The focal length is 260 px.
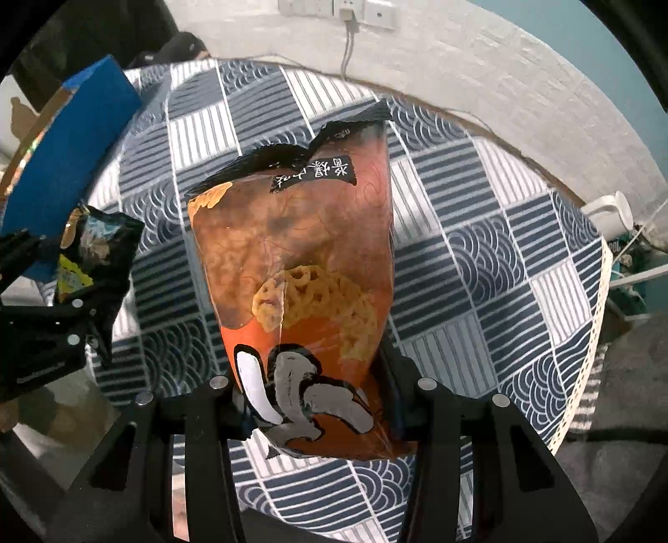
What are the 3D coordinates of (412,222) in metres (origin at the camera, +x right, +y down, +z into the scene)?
(0.077, -0.041, 0.210)

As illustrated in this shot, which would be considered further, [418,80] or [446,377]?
[418,80]

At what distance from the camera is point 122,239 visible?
5.14 inches

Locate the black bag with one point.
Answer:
[96,251]

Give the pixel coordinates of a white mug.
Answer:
[610,213]

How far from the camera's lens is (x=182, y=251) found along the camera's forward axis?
0.214 metres

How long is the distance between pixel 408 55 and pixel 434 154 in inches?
22.63

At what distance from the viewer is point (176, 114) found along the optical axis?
22.9 centimetres

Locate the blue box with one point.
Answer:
(67,155)

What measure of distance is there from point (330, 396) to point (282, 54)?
97.4 centimetres

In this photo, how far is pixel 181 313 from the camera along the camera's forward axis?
20.0 cm

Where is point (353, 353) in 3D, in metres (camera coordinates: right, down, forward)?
(0.009, 0.026, 0.076)

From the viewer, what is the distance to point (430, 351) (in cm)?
19.2

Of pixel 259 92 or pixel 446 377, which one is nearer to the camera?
pixel 446 377

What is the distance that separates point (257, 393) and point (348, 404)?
0.029 m

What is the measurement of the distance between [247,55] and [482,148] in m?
0.942

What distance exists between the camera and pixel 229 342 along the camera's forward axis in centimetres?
7.7

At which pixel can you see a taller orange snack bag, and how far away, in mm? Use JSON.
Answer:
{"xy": [305, 267], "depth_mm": 74}

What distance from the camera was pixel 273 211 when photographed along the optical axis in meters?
0.078

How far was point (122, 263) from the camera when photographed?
0.436 feet

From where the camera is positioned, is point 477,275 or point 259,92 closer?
point 477,275
